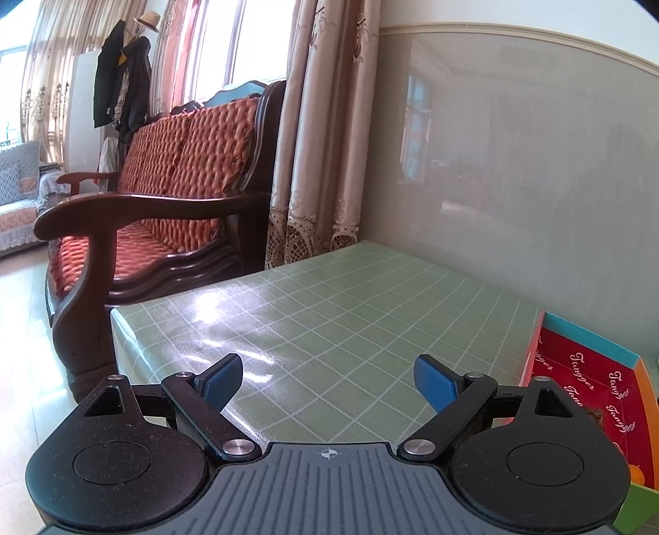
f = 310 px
[INFO] the spot at pixel (336, 34) depth value: 49.8 centimeters.
[INFO] depth reading for the spot at pixel (459, 154): 53.4 centimeters.
[INFO] estimated depth of the spot at pixel (71, 252): 65.8 centimeters.
